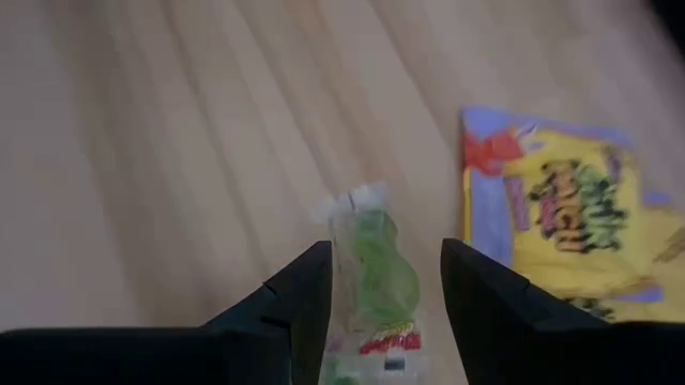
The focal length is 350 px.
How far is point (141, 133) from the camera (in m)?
0.148
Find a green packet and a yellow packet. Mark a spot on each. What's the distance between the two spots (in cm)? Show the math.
Green packet: pixel (375, 262), depth ≈ 14.3 cm
Yellow packet: pixel (567, 229), depth ≈ 14.0 cm
Offset across the image ≈ 7.9 cm
Depth offset = 14.3 - 14.0 = 0.3 cm
Distance = sqrt(offset across the image^2 + depth offset^2) = sqrt(7.9^2 + 0.3^2) = 7.9 cm
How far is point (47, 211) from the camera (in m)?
0.139
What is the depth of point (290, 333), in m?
0.061
